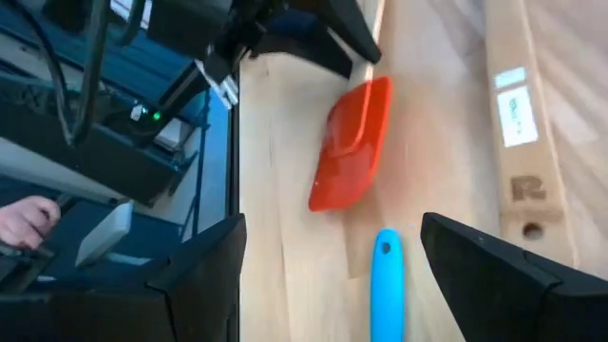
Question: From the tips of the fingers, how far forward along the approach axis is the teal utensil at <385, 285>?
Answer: 29 mm

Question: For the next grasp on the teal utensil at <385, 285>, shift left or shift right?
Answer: right

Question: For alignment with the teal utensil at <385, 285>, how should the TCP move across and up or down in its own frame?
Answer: right 28 mm, down 54 mm

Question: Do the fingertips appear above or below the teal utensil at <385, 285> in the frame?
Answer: above

